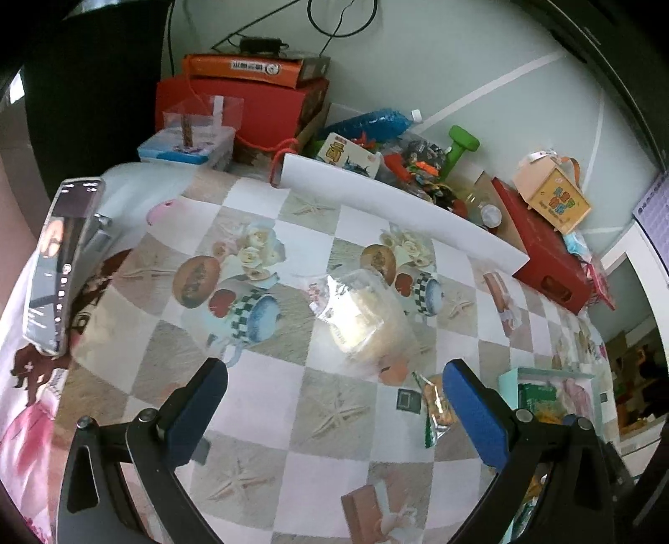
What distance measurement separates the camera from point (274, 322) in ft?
0.67

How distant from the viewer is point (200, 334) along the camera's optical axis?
0.18 meters

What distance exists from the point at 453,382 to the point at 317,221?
21.0cm

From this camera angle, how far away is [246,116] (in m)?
0.34

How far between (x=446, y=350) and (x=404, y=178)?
1.022 feet

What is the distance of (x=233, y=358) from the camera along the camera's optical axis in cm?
17.7

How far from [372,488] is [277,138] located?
466mm

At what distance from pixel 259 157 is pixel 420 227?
30.2cm

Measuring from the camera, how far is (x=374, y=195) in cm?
30.6

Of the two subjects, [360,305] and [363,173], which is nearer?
[360,305]

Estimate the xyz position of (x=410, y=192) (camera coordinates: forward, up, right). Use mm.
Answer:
(417, 168, 137)

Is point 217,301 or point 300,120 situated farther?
point 300,120

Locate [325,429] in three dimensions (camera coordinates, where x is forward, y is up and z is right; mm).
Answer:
(168, -103, -5)

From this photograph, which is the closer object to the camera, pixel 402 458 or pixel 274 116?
pixel 402 458

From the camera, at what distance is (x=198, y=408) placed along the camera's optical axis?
7.7cm

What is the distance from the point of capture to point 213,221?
0.23 m

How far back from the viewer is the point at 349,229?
0.884ft

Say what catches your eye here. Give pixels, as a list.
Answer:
- clear-wrapped bun [368, 322]
